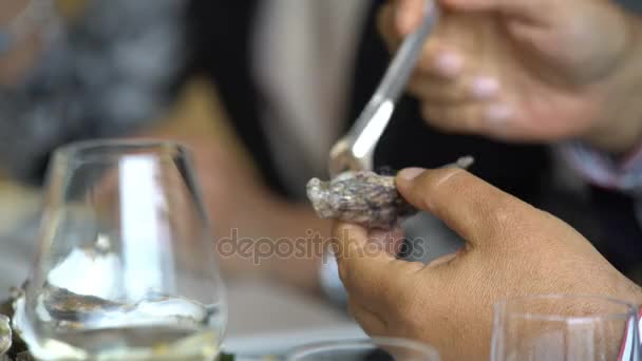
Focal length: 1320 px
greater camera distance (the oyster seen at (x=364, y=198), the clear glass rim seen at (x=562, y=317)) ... The oyster
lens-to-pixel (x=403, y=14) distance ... 41.1 inches
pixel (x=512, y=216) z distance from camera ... 25.6 inches
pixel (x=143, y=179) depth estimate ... 24.1 inches
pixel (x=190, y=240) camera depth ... 24.5 inches
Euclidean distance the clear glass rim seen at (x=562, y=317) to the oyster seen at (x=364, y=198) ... 7.3 inches
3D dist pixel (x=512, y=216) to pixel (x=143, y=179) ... 7.1 inches
